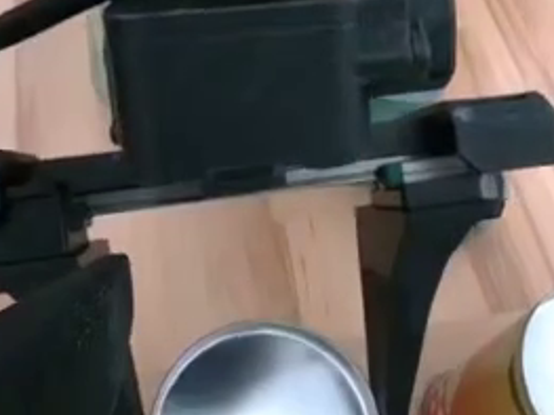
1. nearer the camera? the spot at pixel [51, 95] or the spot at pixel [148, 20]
The spot at pixel [148, 20]
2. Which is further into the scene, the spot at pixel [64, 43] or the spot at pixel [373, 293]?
The spot at pixel [64, 43]
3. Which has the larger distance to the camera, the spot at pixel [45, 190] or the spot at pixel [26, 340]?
The spot at pixel [45, 190]
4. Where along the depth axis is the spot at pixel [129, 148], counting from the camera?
Roughly 12.3cm
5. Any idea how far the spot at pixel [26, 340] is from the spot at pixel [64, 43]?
Roughly 39.2cm
